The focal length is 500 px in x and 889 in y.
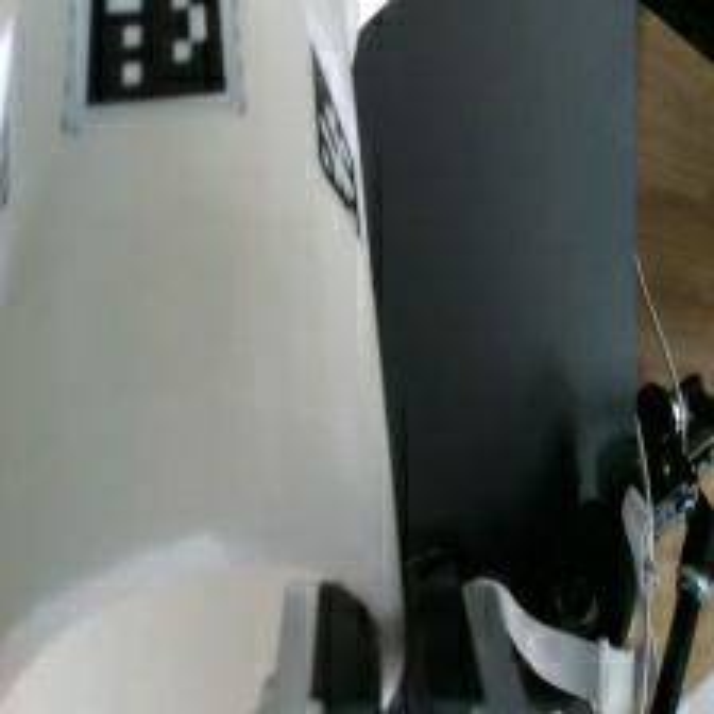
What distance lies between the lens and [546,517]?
57.3cm

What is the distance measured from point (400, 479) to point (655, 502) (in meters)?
0.30

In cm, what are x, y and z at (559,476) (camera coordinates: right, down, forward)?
(21.5, 7.7, 55.0)

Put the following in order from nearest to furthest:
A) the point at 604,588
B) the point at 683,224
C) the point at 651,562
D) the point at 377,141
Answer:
the point at 377,141 → the point at 651,562 → the point at 604,588 → the point at 683,224

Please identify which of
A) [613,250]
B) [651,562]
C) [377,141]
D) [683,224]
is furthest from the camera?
[683,224]

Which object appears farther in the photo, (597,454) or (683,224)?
(683,224)

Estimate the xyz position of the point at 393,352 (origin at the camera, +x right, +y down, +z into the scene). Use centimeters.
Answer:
(2.7, 0.0, 42.3)

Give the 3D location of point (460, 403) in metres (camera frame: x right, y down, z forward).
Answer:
(0.091, 0.027, 0.467)

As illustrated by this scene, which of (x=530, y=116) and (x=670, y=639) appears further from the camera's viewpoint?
(x=670, y=639)

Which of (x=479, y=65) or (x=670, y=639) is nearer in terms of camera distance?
(x=479, y=65)

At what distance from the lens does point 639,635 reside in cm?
51.4

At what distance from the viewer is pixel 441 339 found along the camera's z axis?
0.43m

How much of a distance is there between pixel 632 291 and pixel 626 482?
16.3 cm

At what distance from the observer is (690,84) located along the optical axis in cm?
148.1

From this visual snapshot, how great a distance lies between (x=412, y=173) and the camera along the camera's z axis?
36.7cm

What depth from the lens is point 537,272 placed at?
433 mm

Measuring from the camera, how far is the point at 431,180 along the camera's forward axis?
37.3 centimetres

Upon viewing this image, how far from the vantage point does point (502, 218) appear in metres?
0.40

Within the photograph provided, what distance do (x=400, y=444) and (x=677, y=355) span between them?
1845 millimetres

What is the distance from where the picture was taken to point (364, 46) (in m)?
0.32

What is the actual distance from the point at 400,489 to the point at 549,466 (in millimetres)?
172

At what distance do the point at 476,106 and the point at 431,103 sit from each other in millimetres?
35

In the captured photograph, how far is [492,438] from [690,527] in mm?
240
